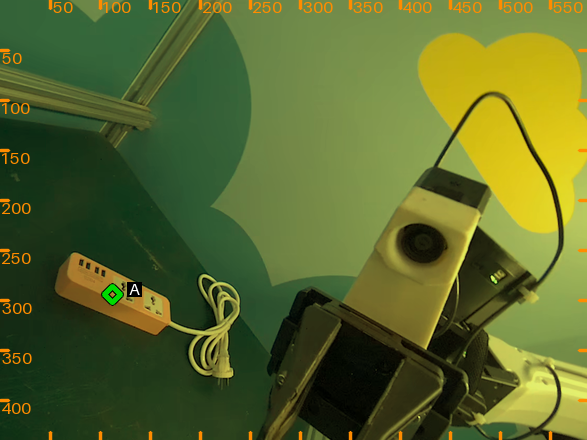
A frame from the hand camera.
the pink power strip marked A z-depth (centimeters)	45
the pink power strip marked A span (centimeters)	15
